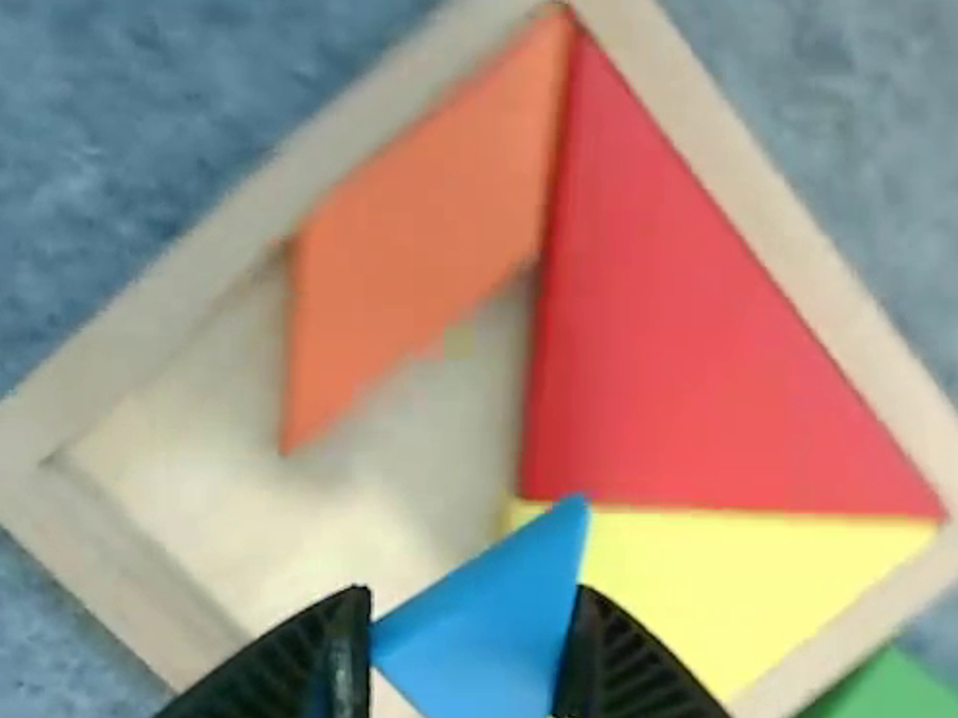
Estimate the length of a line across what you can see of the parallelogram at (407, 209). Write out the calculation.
Actual span ≈ 2.5 cm
Endpoints: (366, 161), (482, 298)
Apparent span = √((482 − 366)² + (298 − 161)²) = 180 px
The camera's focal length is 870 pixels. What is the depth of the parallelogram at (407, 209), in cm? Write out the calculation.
Depth = focal length × actual span / apparent span = 870 × 2.5 / 180 = 12.1 cm
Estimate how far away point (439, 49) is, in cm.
12.2
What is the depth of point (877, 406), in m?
0.135
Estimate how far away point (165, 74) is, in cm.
12.8
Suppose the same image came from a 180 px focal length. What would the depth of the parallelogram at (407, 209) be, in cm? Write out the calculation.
Depth = focal length × actual span / apparent span = 180 × 2.5 / 180 = 2.5 cm
